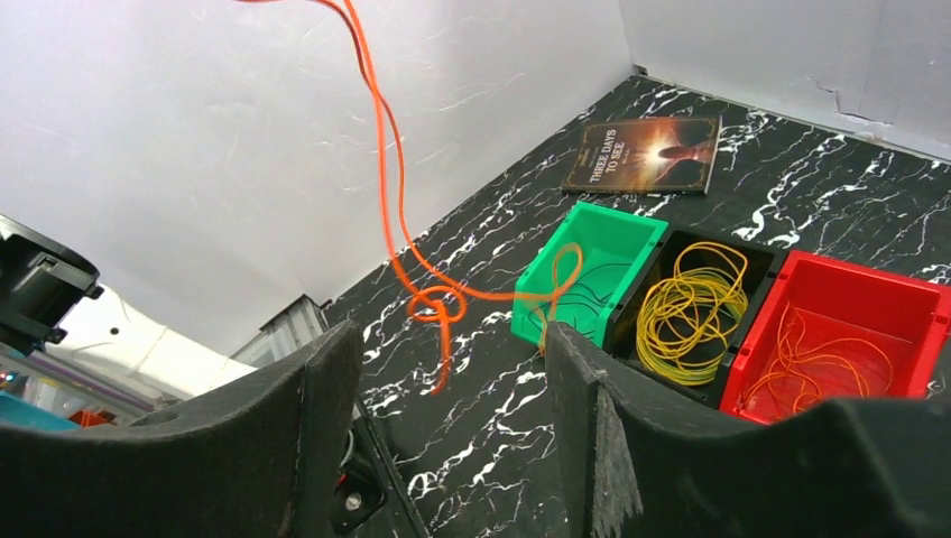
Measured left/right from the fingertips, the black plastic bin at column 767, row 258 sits thirty centimetres to the right.
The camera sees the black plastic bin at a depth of forty-seven centimetres.
